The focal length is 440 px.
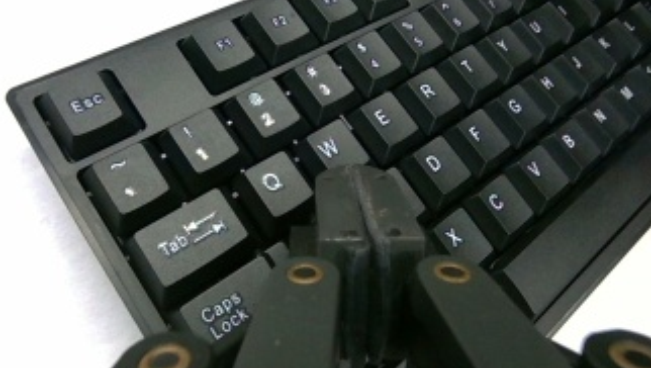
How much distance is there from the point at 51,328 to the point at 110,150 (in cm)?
4.4

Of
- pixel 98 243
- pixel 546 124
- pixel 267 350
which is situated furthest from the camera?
pixel 546 124

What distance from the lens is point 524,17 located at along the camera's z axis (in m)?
0.151

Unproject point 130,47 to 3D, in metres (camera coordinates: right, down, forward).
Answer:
(-0.051, -0.036, 0.111)

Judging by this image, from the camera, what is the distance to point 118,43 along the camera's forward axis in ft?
0.433

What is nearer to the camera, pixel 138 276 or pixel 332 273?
pixel 332 273

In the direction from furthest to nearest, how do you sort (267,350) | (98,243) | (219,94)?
(219,94)
(98,243)
(267,350)

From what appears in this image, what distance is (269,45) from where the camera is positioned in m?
0.119

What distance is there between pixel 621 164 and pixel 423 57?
73 mm

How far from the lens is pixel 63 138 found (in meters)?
0.098

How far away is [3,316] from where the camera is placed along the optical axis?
99 millimetres

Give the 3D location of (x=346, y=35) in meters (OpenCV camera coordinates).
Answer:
(0.006, -0.045, 0.132)

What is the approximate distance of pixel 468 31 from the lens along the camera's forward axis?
14.1 centimetres

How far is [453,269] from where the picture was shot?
0.230 feet

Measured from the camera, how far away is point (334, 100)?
0.117 m

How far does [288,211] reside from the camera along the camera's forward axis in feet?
0.340

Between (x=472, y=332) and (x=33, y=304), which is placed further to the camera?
(x=33, y=304)

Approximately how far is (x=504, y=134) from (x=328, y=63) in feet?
0.193

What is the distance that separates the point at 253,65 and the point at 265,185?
0.035 meters

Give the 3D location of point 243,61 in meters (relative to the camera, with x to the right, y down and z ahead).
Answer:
(-0.022, -0.032, 0.114)

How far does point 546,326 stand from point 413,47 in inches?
3.40

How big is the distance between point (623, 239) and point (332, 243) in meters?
0.109

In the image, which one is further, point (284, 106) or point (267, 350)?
point (284, 106)
